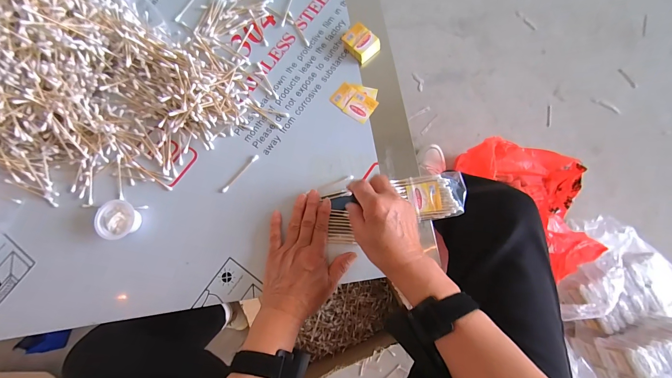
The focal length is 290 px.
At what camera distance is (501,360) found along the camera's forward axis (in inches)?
9.64

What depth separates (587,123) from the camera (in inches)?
35.49

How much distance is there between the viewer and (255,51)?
0.479 m

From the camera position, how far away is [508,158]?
0.702 meters

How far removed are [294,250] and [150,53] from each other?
0.368 metres

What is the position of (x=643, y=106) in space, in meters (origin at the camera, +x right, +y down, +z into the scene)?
(0.953, -0.255, 0.908)

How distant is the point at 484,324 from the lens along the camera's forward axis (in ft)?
0.892

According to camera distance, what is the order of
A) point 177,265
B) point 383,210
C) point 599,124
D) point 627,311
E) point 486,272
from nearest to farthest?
point 383,210 < point 486,272 < point 177,265 < point 627,311 < point 599,124

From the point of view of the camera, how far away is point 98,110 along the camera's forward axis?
449mm

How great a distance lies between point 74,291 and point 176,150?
0.791ft

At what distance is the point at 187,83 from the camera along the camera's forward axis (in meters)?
0.438

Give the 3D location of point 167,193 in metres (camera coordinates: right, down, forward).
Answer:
(-0.249, 0.007, 0.432)

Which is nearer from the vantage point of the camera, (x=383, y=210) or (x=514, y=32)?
(x=383, y=210)

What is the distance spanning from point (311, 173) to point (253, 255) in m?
0.142

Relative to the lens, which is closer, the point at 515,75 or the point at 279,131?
the point at 279,131

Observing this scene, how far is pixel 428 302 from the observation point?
28.9 cm

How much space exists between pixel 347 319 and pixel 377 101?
55.9 cm

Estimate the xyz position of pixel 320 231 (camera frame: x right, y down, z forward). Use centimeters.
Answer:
(-2.0, 5.7, 39.6)

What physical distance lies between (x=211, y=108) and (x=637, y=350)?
0.887 meters

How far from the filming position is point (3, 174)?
1.418 ft

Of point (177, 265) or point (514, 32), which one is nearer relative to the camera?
point (177, 265)

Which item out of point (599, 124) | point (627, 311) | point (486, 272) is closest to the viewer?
point (486, 272)

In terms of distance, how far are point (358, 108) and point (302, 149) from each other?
0.349 feet
